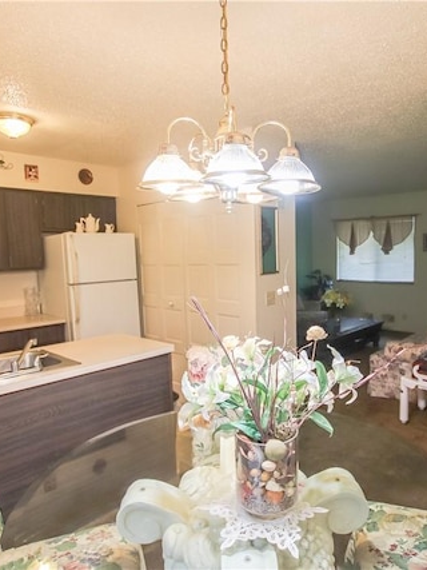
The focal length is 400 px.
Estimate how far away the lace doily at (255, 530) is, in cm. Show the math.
Opposite edges: (201, 508), (326, 512)
Real size ≈ 28.4 cm
Size in pixels = √((326 − 201)² + (512 − 508)²) = 125 px
Depth = focal length × real size / size in pixels = 400 × 28.4 / 125 = 90.9 cm
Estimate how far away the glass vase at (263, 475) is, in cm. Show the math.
Opposite edges: (269, 439), (269, 518)
Real size ≈ 18.3 cm
Size in pixels = 518 − 439 = 79 px
Depth = focal length × real size / size in pixels = 400 × 18.3 / 79 = 92.7 cm
